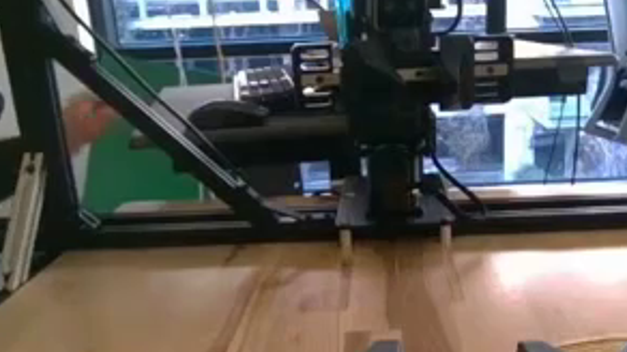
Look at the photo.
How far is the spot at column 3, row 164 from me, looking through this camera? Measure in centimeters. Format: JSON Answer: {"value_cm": 76.3}
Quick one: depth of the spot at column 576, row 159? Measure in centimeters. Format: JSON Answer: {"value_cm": 334.3}
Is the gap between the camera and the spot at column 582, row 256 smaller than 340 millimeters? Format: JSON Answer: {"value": false}
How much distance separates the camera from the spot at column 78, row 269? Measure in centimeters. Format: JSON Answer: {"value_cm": 73.6}
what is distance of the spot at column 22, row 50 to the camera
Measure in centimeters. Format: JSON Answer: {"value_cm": 74.4}
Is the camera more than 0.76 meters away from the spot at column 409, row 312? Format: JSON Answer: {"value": false}
